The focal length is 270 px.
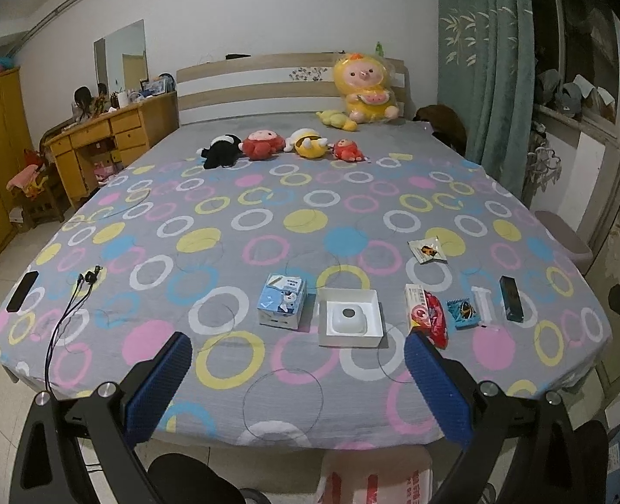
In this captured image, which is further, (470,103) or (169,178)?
(470,103)

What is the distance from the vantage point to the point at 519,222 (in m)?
0.673

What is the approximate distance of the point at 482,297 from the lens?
444 millimetres

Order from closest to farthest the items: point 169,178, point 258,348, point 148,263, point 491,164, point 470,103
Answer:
point 258,348 < point 148,263 < point 169,178 < point 491,164 < point 470,103

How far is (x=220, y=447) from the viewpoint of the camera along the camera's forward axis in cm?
29.4

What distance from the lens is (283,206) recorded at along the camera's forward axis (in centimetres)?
72.8

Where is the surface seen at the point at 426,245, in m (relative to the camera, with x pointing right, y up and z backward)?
(0.271, 0.015, -0.576)

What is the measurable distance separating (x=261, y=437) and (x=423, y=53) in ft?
7.856

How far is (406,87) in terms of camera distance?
173.0 centimetres

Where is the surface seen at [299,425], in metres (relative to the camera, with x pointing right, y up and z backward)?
(-0.011, -0.225, -0.293)

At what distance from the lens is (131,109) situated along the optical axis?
51.94 inches

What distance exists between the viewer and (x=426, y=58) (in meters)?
1.545

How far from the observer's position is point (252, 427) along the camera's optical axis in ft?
0.945

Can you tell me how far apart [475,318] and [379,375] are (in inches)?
8.29

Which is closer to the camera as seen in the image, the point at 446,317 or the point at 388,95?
the point at 446,317

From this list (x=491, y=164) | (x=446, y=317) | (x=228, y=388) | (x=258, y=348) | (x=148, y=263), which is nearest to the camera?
(x=228, y=388)

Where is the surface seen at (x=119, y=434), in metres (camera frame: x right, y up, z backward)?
(-0.052, -0.051, -0.046)

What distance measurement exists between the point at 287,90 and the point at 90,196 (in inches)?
75.69

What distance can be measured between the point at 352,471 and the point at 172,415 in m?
0.541

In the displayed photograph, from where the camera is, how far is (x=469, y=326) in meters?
0.402

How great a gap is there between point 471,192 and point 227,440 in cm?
100.4

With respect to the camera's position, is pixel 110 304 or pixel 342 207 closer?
pixel 110 304

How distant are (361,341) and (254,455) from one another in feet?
1.745
